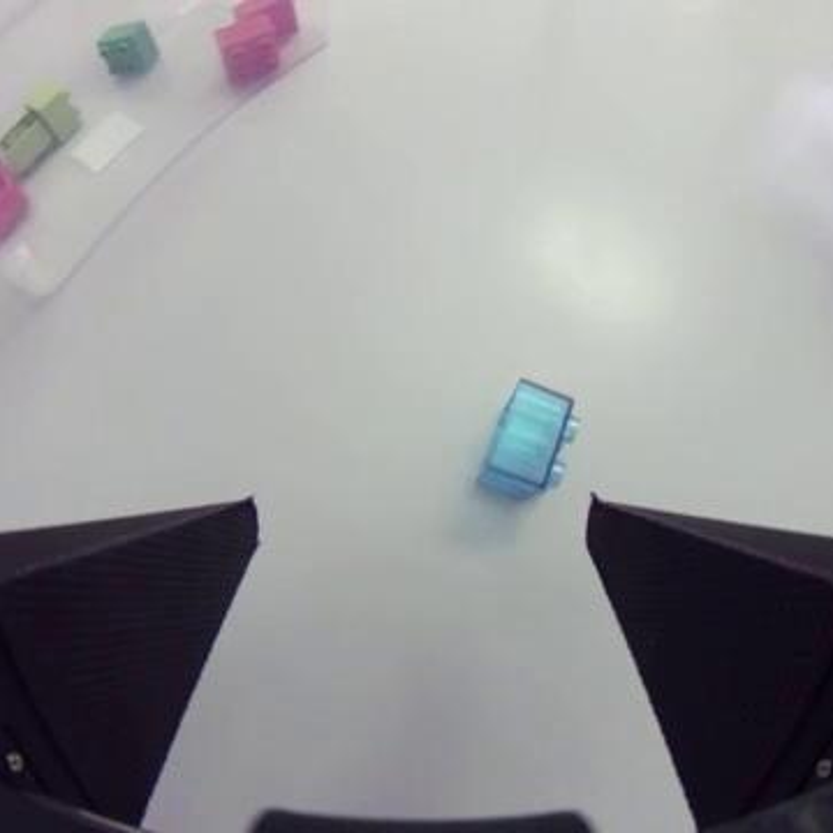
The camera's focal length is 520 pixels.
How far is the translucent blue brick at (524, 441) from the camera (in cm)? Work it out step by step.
Physical size ≈ 2.2 cm
Endpoints: (495, 430), (558, 455)
Size in pixels = √((558 - 495)² + (455 - 430)²) = 68 px
Depth = focal length · physical size / size in pixels = 520 · 2.2 / 68 = 16.8 cm
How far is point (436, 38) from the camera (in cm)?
26.8
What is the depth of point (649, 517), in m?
0.084
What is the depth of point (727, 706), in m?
0.053
